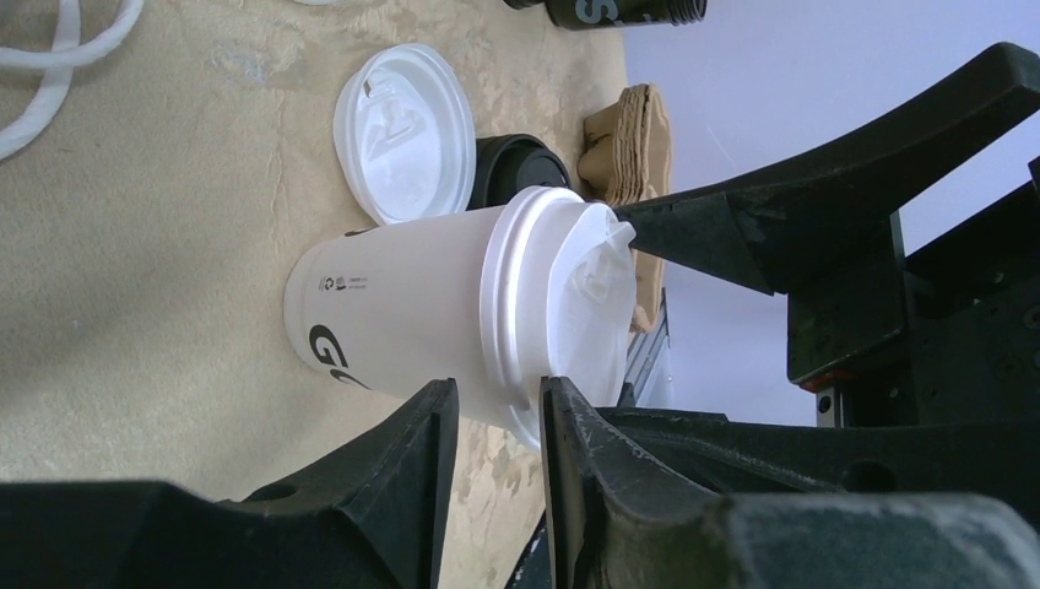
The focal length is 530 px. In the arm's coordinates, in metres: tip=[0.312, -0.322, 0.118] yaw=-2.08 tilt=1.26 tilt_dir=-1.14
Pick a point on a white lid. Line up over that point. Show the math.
White lid: at (402, 119)
Spot straight below the gripper: (500, 388)
Error right in the image ~ 0.065 m (measured parallel to the ground, though from here the point appears left of the landing spot)
Error up in the image ~ 0.117 m
Image right, in the arm's axes = (cos(yaw), sin(yaw)) = (cos(-2.08), sin(-2.08)) = (-0.487, -0.873)
Image up, in the arm's axes = (-sin(yaw), cos(yaw)) = (0.873, -0.487)
Move = error right * image right + error up * image up = 0.065 * (-0.487, -0.873) + 0.117 * (0.873, -0.487) = (0.070, -0.114) m
New position = tip + move = (0.312, -0.322) + (0.070, -0.114) = (0.382, -0.436) m
Distance to move = sqrt(0.070**2 + (-0.114)**2) = 0.134 m
Lined up already (within 0.02 m)? 0.134 >= 0.02, so no
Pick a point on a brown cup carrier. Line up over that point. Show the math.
Brown cup carrier: at (626, 160)
Spot straight below the gripper: (500, 388)
Error right in the image ~ 0.289 m
Error up in the image ~ 0.153 m
Image right, in the arm's axes = (cos(yaw), sin(yaw)) = (cos(-2.08), sin(-2.08)) = (-0.487, -0.873)
Image up, in the arm's axes = (-sin(yaw), cos(yaw)) = (0.873, -0.487)
Move = error right * image right + error up * image up = 0.289 * (-0.487, -0.873) + 0.153 * (0.873, -0.487) = (-0.007, -0.327) m
New position = tip + move = (0.312, -0.322) + (-0.007, -0.327) = (0.305, -0.649) m
Distance to move = sqrt((-0.007)**2 + (-0.327)**2) = 0.327 m
Lined up already (within 0.02 m)? 0.327 >= 0.02, so no
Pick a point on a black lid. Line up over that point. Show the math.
Black lid: at (518, 165)
Spot straight below the gripper: (500, 388)
Error right in the image ~ 0.128 m
Error up in the image ~ 0.107 m
Image right, in the arm's axes = (cos(yaw), sin(yaw)) = (cos(-2.08), sin(-2.08)) = (-0.487, -0.873)
Image up, in the arm's axes = (-sin(yaw), cos(yaw)) = (0.873, -0.487)
Move = error right * image right + error up * image up = 0.128 * (-0.487, -0.873) + 0.107 * (0.873, -0.487) = (0.031, -0.164) m
New position = tip + move = (0.312, -0.322) + (0.031, -0.164) = (0.343, -0.486) m
Distance to move = sqrt(0.031**2 + (-0.164)**2) = 0.167 m
Lined up already (within 0.02 m)? 0.167 >= 0.02, so no
